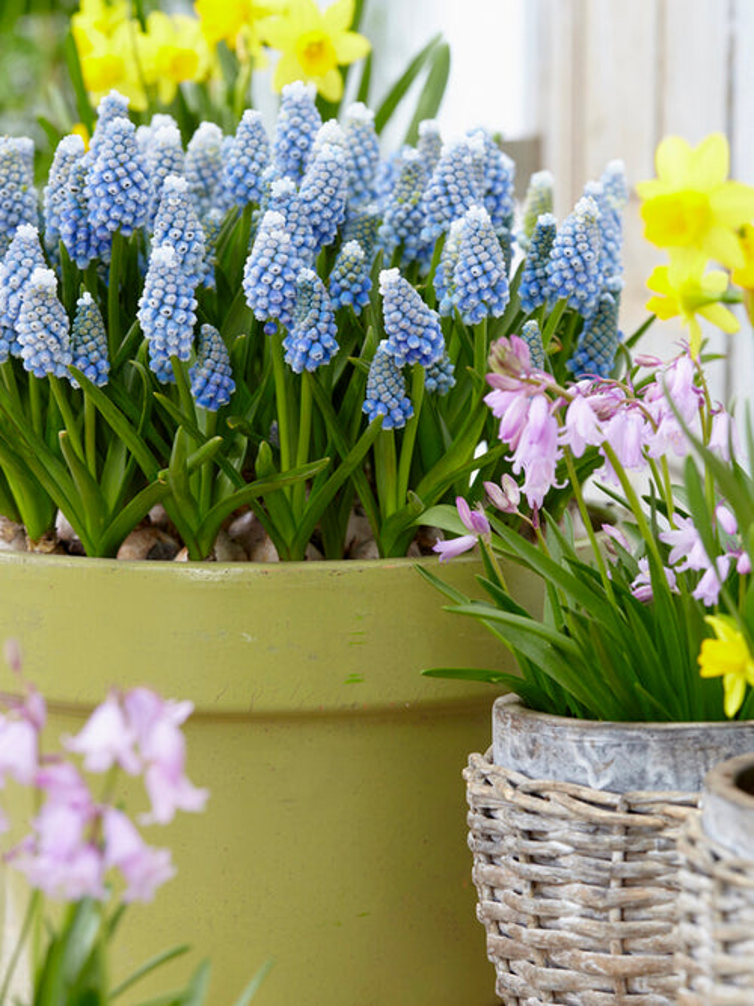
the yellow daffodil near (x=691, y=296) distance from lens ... 73 cm.
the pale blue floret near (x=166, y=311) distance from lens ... 87 cm.
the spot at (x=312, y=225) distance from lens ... 91 cm.
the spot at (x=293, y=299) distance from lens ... 87 cm.
